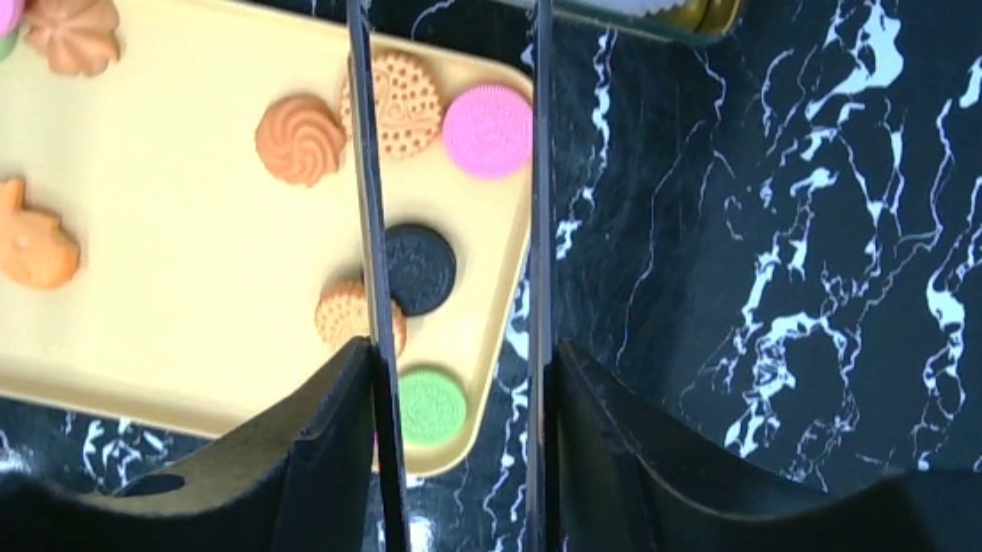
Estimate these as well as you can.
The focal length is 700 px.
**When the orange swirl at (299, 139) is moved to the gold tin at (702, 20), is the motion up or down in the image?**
up

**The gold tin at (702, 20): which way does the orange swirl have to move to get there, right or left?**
right

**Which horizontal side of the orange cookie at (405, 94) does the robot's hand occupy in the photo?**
right

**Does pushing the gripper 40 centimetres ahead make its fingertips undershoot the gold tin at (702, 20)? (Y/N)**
N

